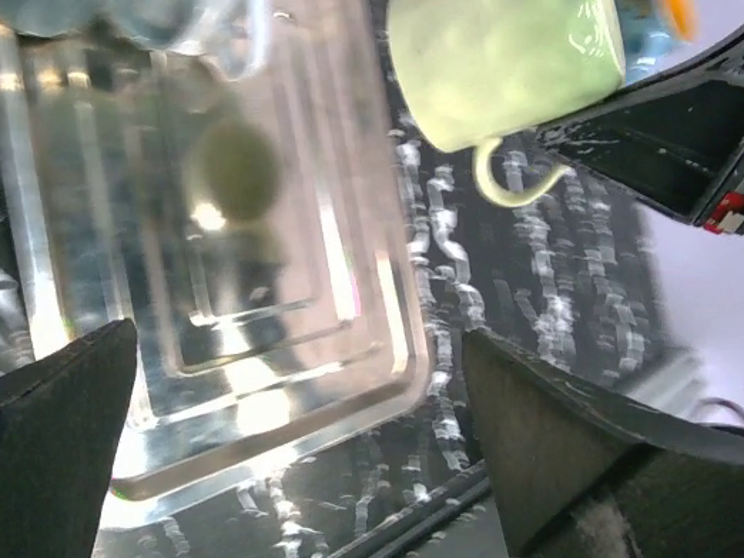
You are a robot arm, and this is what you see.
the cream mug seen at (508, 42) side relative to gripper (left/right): right
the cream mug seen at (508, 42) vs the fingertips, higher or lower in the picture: higher
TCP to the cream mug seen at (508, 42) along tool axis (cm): 15
